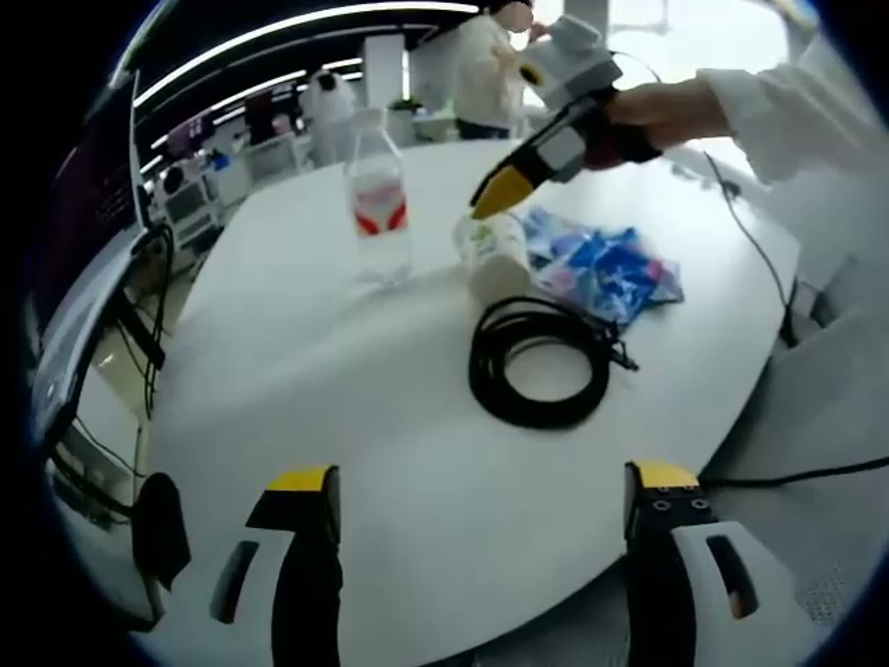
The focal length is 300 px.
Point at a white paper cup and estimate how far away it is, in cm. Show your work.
Location: (492, 246)
Edges: (464, 265), (525, 247)
Span in the image = √((525 - 464)² + (265 - 247)²) = 64 px
Physical span ≈ 5.5 cm
Depth = focal length · physical span / span in the image = 300 · 5.5 / 64 = 25.8 cm
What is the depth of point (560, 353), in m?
0.228
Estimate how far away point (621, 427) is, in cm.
18.2
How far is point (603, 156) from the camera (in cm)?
20.3
